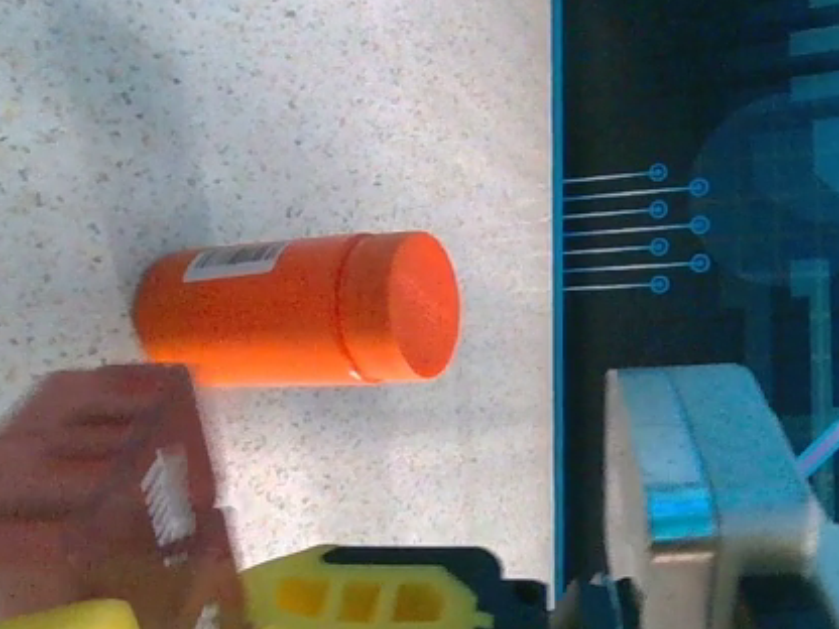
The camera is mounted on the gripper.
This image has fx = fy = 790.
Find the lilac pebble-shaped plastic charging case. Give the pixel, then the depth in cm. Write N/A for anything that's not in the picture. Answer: N/A
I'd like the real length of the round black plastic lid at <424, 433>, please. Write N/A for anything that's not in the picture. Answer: N/A
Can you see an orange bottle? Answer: yes
